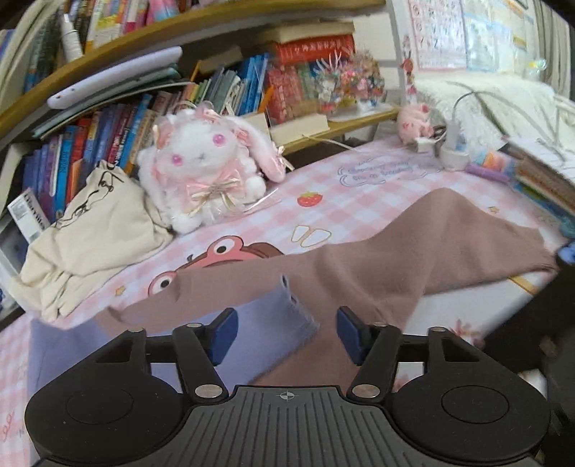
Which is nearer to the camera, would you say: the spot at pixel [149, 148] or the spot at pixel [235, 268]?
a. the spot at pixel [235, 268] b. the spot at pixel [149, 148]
a.
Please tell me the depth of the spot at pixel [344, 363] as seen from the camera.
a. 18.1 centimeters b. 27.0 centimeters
a.
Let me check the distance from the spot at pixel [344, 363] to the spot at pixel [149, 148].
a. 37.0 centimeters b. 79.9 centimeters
a.
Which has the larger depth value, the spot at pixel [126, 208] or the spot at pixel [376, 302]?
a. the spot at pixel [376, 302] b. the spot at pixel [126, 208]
b.
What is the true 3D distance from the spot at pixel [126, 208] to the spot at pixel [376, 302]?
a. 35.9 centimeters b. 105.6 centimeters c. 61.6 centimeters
a.
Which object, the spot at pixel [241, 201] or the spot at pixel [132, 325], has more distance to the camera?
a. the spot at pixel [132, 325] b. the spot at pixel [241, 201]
b.
